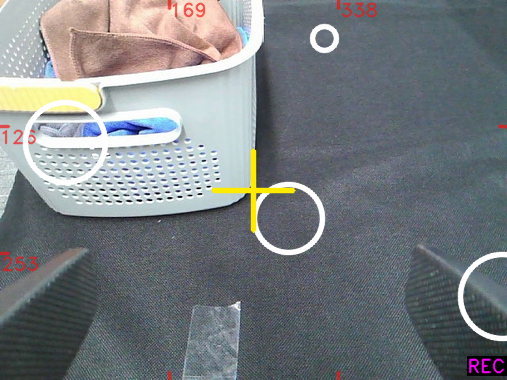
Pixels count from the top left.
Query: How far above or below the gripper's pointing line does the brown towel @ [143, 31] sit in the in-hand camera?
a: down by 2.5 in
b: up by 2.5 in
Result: b
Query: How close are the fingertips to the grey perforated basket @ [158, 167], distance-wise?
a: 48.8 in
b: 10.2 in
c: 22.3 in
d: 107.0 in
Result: b
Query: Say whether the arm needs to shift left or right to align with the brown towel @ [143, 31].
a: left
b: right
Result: a
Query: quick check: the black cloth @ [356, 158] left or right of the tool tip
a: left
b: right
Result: b
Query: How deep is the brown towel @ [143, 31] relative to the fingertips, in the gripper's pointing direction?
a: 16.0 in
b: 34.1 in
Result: a
